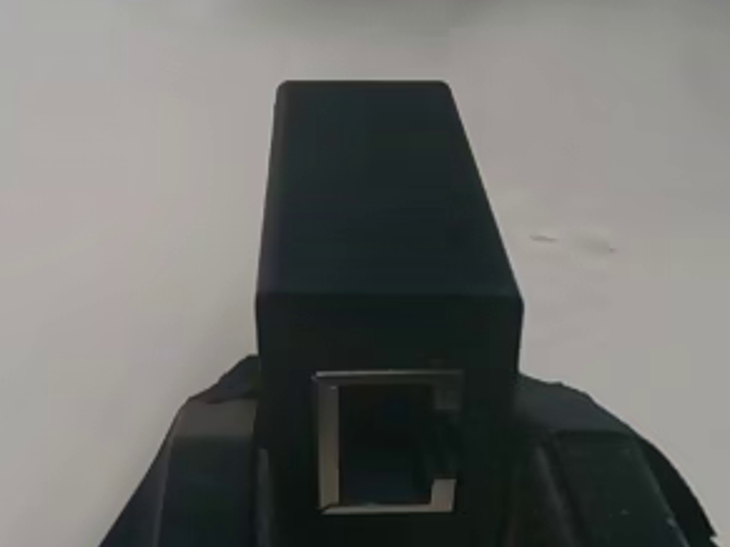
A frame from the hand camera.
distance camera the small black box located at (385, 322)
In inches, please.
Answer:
I'd say 2.9 in.
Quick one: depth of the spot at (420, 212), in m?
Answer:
Depth: 0.086 m.
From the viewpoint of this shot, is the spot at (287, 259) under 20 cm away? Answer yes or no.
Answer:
yes
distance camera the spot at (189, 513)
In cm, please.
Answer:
Its depth is about 6.9 cm.
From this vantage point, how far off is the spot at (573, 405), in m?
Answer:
Depth: 0.083 m.
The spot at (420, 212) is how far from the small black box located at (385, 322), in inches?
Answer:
The distance is about 0.6 in.
